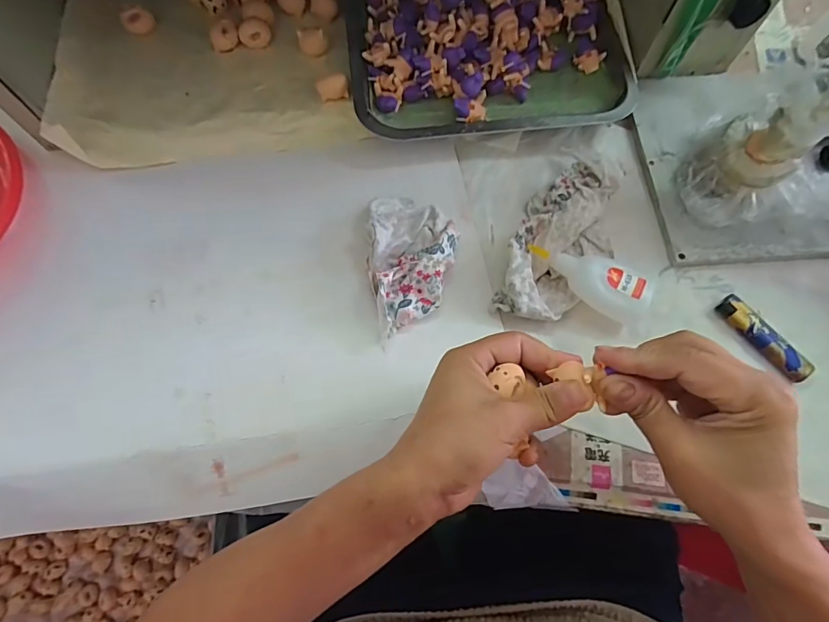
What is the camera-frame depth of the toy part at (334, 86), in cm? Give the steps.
Opposite edges: (315, 86), (348, 86)
Actual span across the line of sight ≈ 3.2 cm
Apparent span = 348 − 315 = 33 px
Focal length ≈ 450 px
Distance from the camera = focal length × actual span ÷ apparent span = 450 × 3.2 ÷ 33 = 43.6 cm
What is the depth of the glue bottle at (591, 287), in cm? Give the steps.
Opposite edges: (528, 246), (649, 308)
Actual span across the line of sight ≈ 11.0 cm
Apparent span = √((649 − 528)² + (308 − 246)²) = 136 px
Distance from the camera = focal length × actual span ÷ apparent span = 450 × 11.0 ÷ 136 = 36.4 cm
